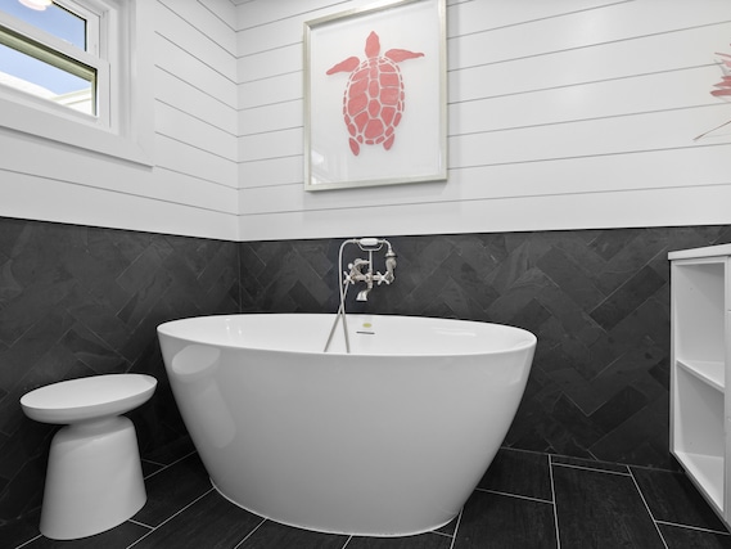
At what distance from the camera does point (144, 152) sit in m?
1.97

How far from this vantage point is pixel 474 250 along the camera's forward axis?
79.7 inches

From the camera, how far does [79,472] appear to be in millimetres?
1382

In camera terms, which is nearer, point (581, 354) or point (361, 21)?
point (581, 354)

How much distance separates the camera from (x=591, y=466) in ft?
5.84

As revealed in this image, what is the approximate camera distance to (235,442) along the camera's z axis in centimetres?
141

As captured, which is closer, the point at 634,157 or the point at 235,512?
the point at 235,512

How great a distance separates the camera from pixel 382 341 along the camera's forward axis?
6.75 ft

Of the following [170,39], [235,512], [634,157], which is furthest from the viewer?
[170,39]

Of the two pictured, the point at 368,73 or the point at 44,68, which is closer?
the point at 44,68

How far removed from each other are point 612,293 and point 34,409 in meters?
2.18

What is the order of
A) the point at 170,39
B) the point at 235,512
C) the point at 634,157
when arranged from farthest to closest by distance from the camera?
1. the point at 170,39
2. the point at 634,157
3. the point at 235,512

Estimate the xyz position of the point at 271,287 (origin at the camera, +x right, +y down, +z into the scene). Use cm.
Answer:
(-56, 8, 250)

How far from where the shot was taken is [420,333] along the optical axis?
6.45 ft

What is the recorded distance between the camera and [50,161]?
161cm

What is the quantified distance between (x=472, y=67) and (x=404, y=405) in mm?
1689

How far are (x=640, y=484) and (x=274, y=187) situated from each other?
2328 mm

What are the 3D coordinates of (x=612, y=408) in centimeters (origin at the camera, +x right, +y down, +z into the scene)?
(109, 59, 179)

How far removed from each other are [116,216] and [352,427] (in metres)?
1.41

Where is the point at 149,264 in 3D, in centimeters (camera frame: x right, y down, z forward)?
(-102, -5, 199)

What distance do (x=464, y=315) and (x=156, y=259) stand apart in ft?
5.01

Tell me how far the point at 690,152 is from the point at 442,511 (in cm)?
172

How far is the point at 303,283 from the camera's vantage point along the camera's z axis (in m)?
2.42
